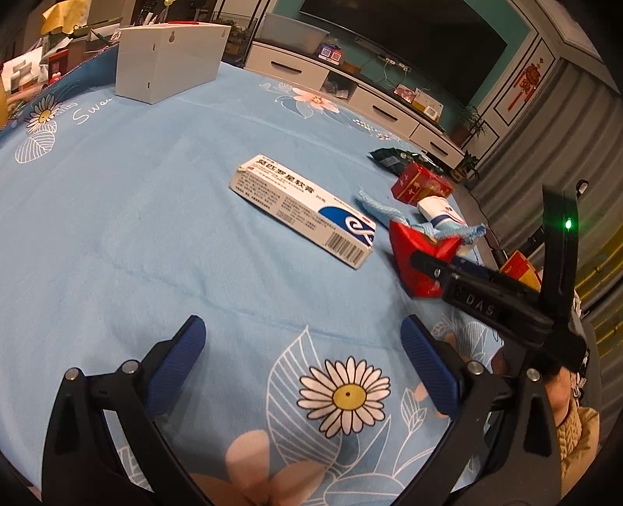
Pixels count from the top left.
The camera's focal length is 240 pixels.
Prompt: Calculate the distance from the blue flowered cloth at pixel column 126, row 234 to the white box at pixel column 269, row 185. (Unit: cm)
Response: My estimate is 12.0 cm.

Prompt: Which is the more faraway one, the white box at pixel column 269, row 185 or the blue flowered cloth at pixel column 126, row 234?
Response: I think the white box.

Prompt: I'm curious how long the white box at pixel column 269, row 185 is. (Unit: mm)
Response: It measures roughly 133 mm.

